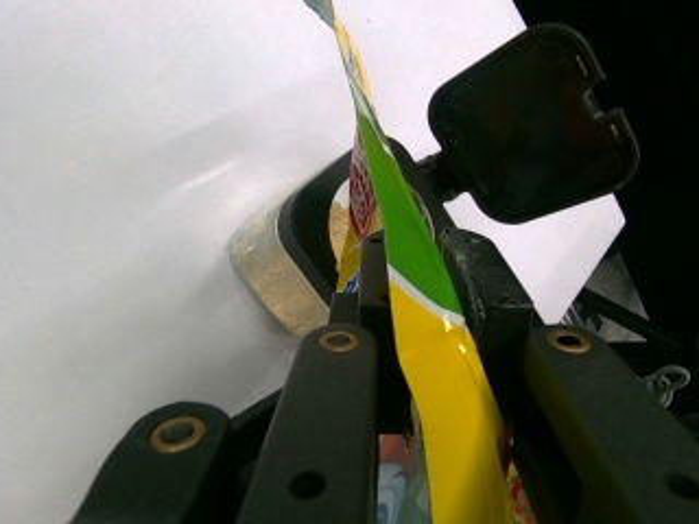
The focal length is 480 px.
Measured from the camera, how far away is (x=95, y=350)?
215mm

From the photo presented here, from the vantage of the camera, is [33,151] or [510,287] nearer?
[510,287]

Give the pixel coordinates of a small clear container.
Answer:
(276,276)

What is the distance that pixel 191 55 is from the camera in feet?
0.839

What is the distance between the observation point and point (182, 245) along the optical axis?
0.791 ft

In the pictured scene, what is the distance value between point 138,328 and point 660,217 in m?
1.207

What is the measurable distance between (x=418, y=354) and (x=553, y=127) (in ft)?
0.490

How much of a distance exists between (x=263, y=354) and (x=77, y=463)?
0.092 metres

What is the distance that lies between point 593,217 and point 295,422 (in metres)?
0.442

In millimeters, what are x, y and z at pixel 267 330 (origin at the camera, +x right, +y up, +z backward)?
(-43, -37, -258)

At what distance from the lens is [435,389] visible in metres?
0.071

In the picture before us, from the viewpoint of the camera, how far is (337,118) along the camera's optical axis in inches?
11.73

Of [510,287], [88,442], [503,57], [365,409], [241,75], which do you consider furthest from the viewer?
[241,75]

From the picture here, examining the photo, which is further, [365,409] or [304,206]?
[304,206]

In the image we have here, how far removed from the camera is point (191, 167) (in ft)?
0.814

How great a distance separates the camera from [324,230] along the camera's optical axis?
191mm

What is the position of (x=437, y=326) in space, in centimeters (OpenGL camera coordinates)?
(1.5, -1.1, -7.7)

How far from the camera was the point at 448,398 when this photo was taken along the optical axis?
0.230 ft
